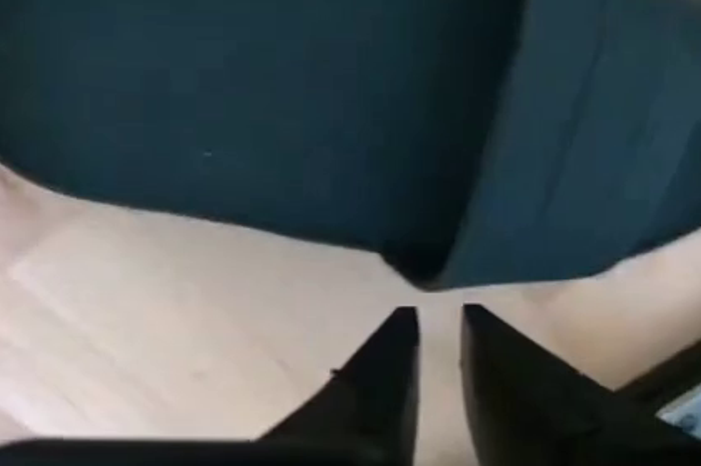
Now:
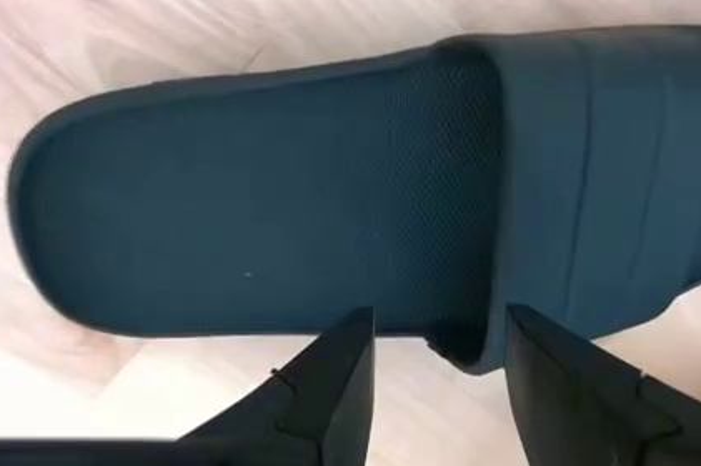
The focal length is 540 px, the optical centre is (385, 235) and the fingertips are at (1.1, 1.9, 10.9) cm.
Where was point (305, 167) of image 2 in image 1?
[292, 47]
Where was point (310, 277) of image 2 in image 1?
[274, 167]
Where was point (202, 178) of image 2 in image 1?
[179, 33]
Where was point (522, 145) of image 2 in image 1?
[521, 63]
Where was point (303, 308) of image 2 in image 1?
[266, 204]
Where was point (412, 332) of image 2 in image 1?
[370, 247]
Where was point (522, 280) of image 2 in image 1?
[496, 209]
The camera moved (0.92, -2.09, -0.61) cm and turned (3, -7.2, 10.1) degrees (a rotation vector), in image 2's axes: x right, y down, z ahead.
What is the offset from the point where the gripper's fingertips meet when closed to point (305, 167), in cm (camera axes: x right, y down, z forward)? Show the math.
In image 1: (292, 47)
Lens distortion: small
Without the rotation = (292, 47) rotated by (-3, 7.2, -10.1) degrees = (333, 94)
Parallax in y = 94 − 167 = -73 px
Pixels from centre = 94 − 235 = -141 px
Depth = (focal length × move down − pixels from centre × move ahead) / parallax = (540 × (-2.09) − (-141) × (-0.61)) / (-73) = (-1128.6 − 86.01) / (-73) = -1214.61 / (-73) = 16.6 cm
Right of the camera = (x − centre x) × depth / focal length = (305 − 385) × 16.6 / 540 = -2.5 cm
Down from the camera = (y − centre y) × depth / focal length = (167 − 235) × 16.6 / 540 = -2.1 cm
Offset = (right, down, depth) − fingertips = (-2.5, -2.1, 16.6) − (1.1, 1.9, 10.9) = (-3.6, -4.0, 5.7) cm
Would the fingertips close on that exact spot? no
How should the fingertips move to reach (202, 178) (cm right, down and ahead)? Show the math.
In image 1: (179, 33)
Lens distortion: small
Without the rotation = (179, 33) rotated by (-3, 7.2, -10.1) degrees = (228, 103)
Parallax in y = 103 − 178 = -75 px
Pixels from centre = 103 − 235 = -132 px
Depth = (focal length × move down − pixels from centre × move ahead) / parallax = (540 × (-2.09) − (-132) × (-0.61)) / (-75) = (-1128.6 − 80.52) / (-75) = -1209.12 / (-75) = 16.1 cm
Right of the camera = (x − centre x) × depth / focal length = (202 − 385) × 16.1 / 540 = -5.5 cm
Down from the camera = (y − centre y) × depth / focal length = (178 − 235) × 16.1 / 540 = -1.7 cm
Offset = (right, down, depth) − fingertips = (-5.5, -1.7, 16.1) − (1.1, 1.9, 10.9) = (-6.6, -3.6, 5.2) cm
Would the fingertips close on that exact spot? no
